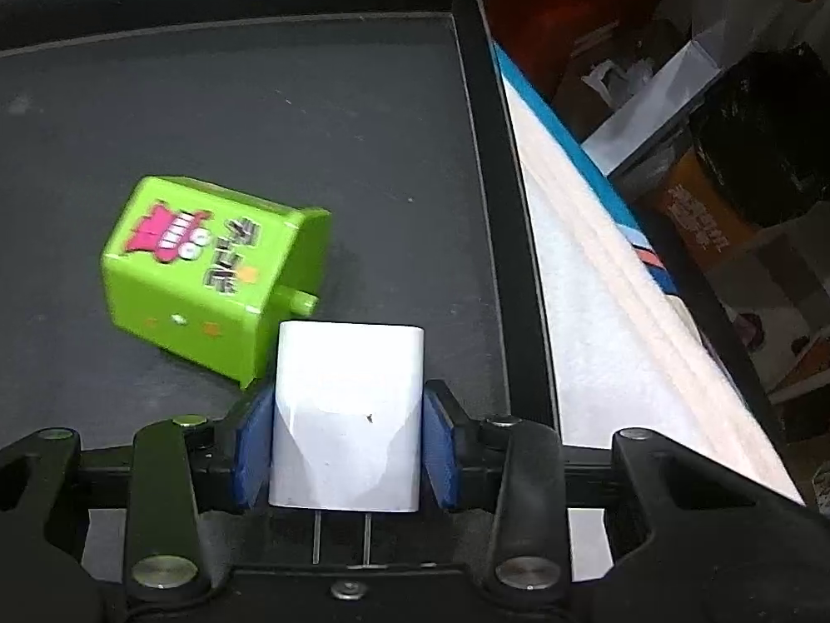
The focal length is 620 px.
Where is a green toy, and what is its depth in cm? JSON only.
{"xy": [204, 267], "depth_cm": 14.4}
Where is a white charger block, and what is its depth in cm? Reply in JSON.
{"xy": [347, 380], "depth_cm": 12.4}
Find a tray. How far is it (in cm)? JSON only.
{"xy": [342, 83], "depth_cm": 21.8}
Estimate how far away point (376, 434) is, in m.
0.120
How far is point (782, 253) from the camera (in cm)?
63.1
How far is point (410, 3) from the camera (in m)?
0.227
